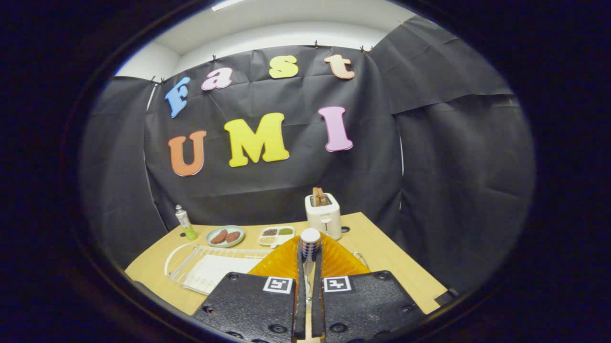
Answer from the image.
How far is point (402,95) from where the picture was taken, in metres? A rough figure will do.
0.68 m
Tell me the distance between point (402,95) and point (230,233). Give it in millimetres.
1292 mm
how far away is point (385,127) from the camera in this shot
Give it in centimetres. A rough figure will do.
85 cm
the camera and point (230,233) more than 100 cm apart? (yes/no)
no
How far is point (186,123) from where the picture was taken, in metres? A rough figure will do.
0.67 m
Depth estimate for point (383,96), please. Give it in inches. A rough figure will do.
32 in
